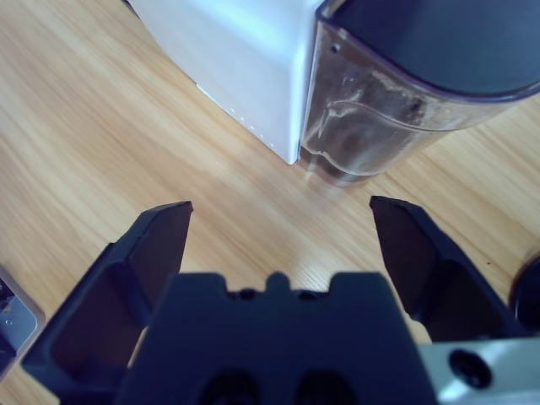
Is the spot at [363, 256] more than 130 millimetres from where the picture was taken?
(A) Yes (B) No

A

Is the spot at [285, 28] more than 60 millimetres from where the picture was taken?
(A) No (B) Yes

B

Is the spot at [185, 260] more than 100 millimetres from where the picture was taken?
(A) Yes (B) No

A

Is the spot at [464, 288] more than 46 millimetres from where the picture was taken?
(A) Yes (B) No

A

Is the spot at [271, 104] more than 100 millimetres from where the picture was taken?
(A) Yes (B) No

A

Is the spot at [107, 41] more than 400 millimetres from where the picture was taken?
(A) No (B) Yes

A

